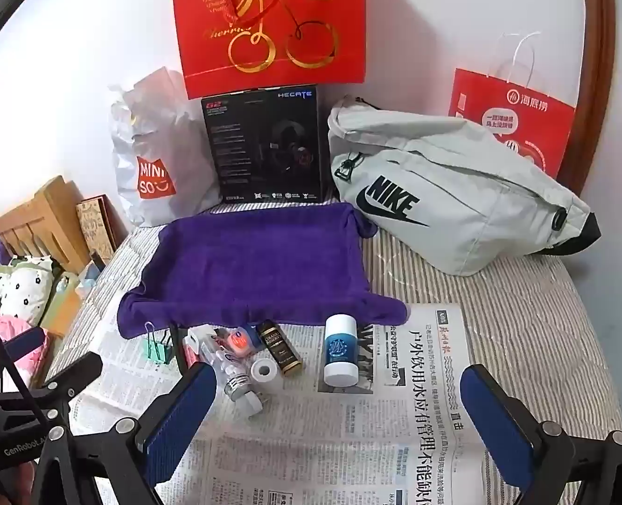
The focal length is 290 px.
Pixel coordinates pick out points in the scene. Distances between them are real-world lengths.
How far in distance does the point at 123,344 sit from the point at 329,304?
311mm

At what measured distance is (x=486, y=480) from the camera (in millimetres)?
173

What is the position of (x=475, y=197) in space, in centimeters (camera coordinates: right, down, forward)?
(20.2, -7.4, 31.0)

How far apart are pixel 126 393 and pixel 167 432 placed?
0.323 m

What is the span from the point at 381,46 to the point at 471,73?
16.7 cm

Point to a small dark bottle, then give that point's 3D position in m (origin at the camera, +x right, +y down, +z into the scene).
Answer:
(279,347), at (-0.038, 0.108, 0.318)

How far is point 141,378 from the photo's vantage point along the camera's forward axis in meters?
0.301

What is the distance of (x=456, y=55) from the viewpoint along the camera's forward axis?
1.288ft

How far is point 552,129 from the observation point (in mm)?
349

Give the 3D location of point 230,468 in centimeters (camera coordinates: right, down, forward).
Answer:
(-8.6, 20.8, 21.4)

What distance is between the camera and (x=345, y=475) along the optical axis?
20.3 centimetres

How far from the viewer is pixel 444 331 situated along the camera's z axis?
30.9 centimetres

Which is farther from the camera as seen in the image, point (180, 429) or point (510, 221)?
point (510, 221)

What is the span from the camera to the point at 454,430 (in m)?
0.218

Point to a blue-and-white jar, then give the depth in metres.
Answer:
(340, 347), 0.284 metres

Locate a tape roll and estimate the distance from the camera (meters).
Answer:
(265,370), 0.284 meters

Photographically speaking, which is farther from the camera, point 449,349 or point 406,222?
point 406,222

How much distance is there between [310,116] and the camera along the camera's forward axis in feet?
1.459

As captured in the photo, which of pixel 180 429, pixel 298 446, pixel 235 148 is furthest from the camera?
pixel 235 148

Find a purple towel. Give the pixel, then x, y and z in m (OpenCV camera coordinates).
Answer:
(257, 264), at (-0.082, 0.017, 0.434)

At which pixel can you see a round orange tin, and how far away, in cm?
(239, 341), 31.7 cm

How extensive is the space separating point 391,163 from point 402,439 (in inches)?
14.81
